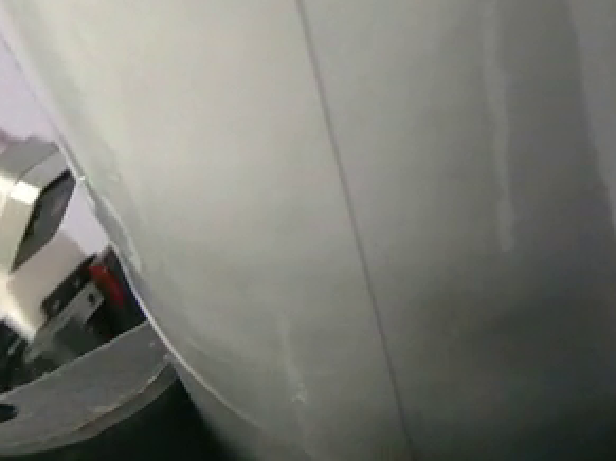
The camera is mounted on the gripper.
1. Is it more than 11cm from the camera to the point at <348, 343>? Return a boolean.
false
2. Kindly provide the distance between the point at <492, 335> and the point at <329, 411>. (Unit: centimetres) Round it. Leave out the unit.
2
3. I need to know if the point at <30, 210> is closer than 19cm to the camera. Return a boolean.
false
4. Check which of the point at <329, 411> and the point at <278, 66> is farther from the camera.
point at <329, 411>
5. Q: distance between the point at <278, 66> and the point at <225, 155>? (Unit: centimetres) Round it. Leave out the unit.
1
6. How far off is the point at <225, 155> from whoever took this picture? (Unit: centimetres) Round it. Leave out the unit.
6
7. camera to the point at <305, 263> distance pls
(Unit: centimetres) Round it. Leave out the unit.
7
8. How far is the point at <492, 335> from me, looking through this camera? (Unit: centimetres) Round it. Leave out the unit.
7
